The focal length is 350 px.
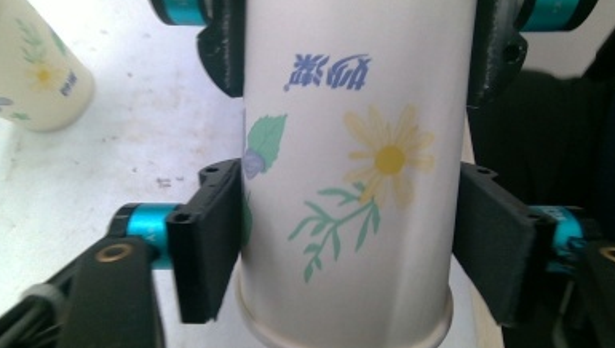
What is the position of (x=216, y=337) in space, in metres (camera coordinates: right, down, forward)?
(-0.045, 0.080, 0.169)

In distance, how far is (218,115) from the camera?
0.21m

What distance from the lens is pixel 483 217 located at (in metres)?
0.08

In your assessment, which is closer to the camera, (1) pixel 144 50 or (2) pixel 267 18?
(2) pixel 267 18

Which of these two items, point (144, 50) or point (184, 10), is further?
point (144, 50)

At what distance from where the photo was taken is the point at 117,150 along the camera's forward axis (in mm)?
211

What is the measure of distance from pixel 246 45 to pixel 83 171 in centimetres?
18.0

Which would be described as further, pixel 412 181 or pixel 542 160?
pixel 542 160

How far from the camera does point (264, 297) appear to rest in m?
0.08

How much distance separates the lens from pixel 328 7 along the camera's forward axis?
0.06 metres

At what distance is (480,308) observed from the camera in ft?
0.54

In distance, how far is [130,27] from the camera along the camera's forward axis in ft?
0.80

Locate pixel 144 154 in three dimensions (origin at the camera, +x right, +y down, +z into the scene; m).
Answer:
(-0.097, -0.012, 0.208)

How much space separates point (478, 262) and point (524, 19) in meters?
0.06

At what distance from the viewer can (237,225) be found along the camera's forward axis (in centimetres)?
9.1

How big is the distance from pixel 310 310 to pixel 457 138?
0.162ft

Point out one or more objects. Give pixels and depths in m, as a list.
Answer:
- cup (349,187): 0.070 m

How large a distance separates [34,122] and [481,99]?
0.24 metres
